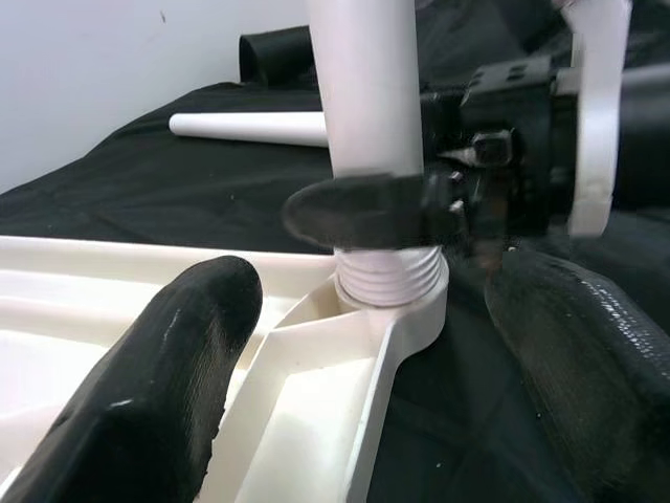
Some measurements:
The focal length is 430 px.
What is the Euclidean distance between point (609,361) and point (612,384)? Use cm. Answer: 0.3
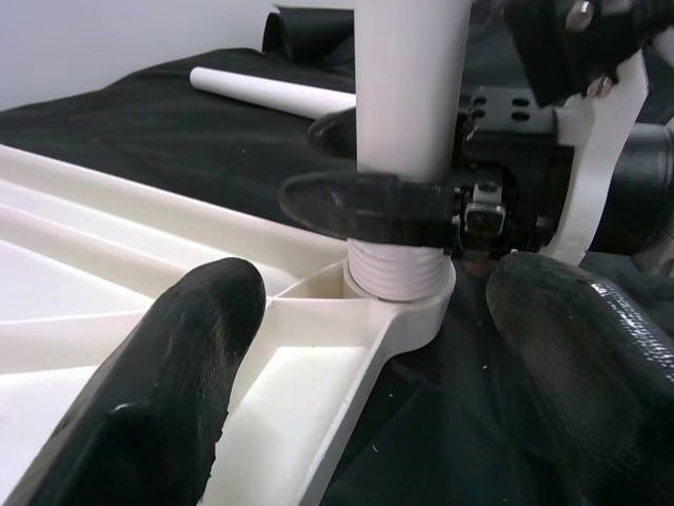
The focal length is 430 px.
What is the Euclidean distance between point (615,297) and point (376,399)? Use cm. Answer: 12.9
